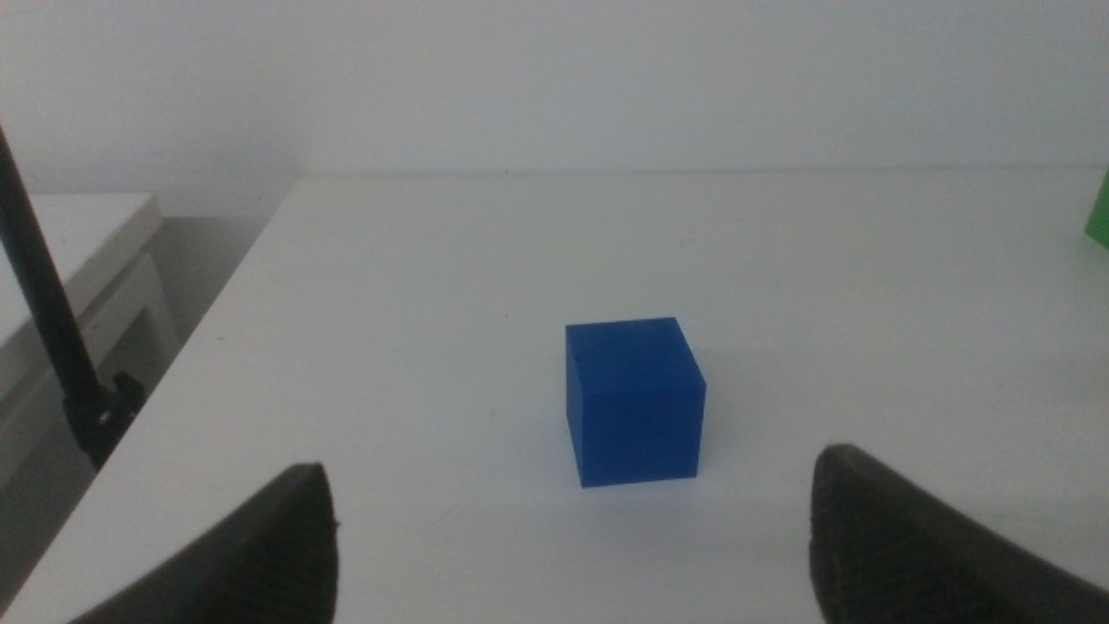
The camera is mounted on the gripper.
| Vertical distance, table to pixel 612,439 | 2.8 centimetres |
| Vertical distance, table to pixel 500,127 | 4.2 centimetres |
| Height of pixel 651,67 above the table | 8.7 centimetres |
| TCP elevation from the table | 15.1 centimetres |
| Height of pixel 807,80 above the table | 7.4 centimetres |
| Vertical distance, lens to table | 24.0 centimetres |
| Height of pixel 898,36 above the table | 10.4 centimetres |
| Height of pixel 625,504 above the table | 0.0 centimetres |
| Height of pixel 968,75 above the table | 7.5 centimetres |
